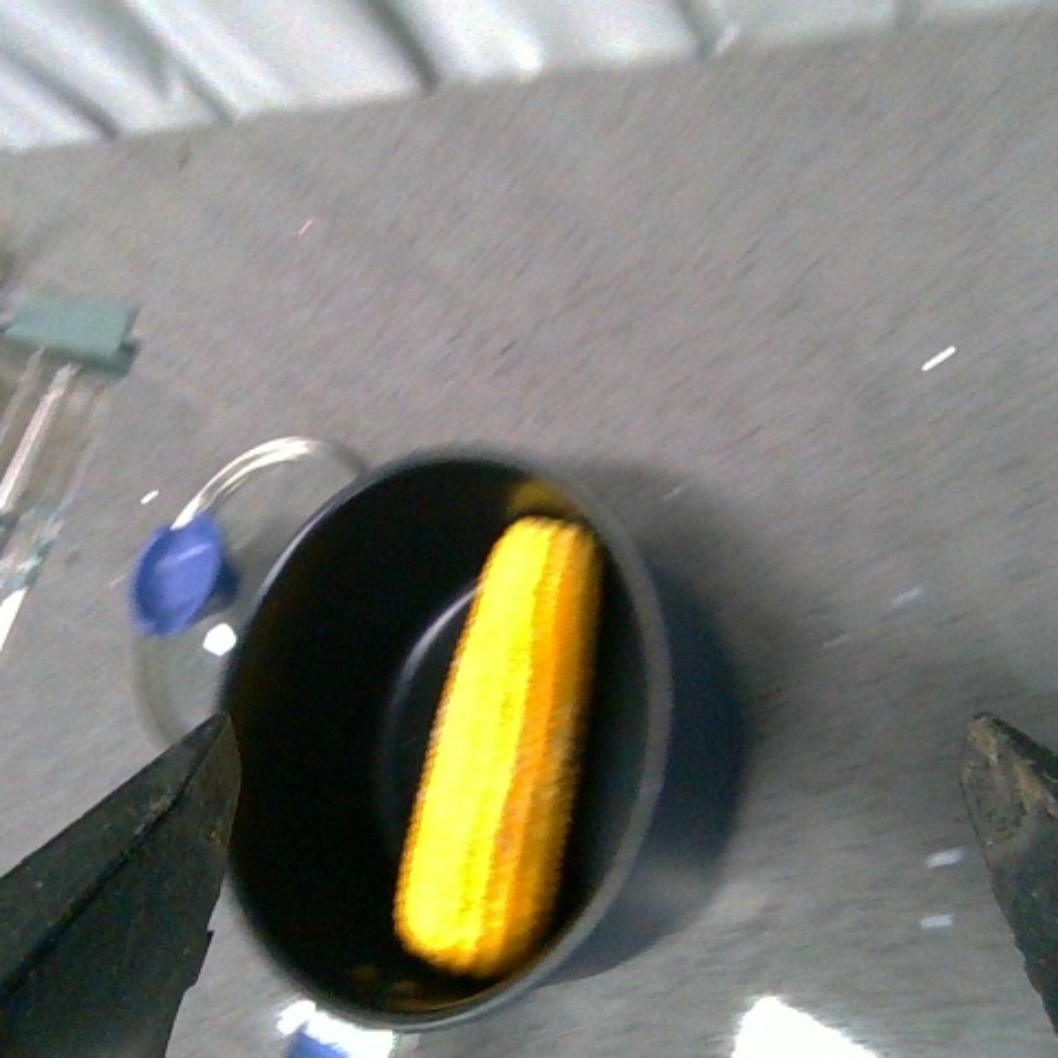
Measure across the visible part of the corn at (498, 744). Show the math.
Real size: about 5.1 cm
Opposite edges: (431, 730), (580, 761)
Apparent size = sqrt((580 - 431)^2 + (761 - 730)^2) = 152 px
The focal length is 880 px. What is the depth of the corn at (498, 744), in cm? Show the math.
Depth = focal length * real size / apparent size = 880 * 5.1 / 152 = 29.5 cm
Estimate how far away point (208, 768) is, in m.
0.091
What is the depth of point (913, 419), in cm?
30.1
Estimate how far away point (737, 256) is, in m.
0.363
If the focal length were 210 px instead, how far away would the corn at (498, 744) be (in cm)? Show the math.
Depth = focal length * real size / apparent size = 210 * 5.1 / 152 = 7.0 cm
